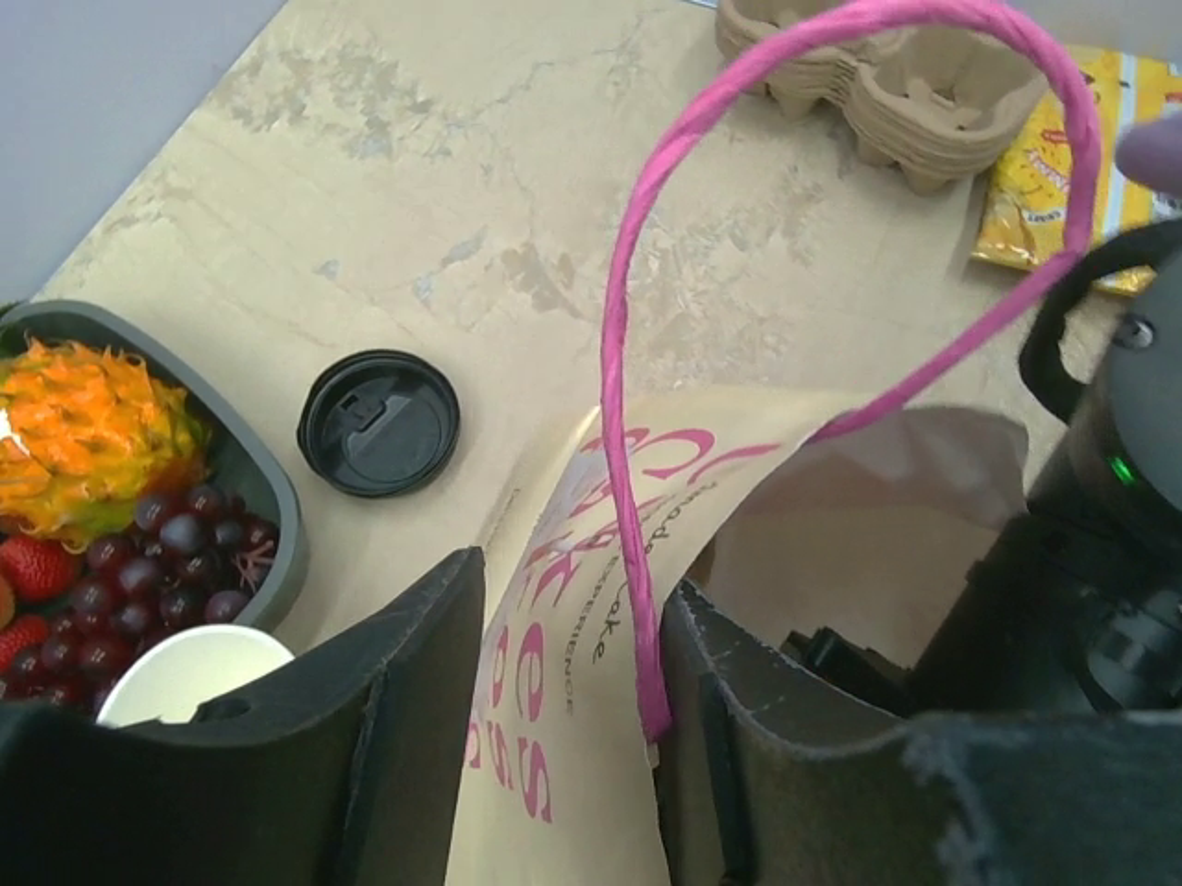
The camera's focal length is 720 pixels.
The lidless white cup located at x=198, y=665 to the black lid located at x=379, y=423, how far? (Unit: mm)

about 171 mm

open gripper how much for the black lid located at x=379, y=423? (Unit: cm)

about 9 cm

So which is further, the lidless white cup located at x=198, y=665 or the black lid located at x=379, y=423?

the black lid

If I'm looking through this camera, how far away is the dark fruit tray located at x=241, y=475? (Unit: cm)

about 42 cm

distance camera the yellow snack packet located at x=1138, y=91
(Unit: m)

about 0.50 m

